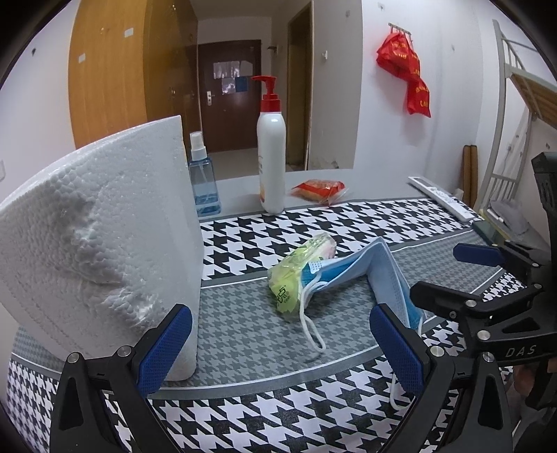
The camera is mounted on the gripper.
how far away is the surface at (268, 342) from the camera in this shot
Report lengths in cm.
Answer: That's 16 centimeters.
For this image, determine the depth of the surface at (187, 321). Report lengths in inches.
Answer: Estimated at 4 inches.
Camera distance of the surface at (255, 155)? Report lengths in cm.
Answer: It's about 314 centimeters away.
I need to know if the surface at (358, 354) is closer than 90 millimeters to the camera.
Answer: No.
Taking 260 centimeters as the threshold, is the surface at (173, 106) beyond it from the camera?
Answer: No.
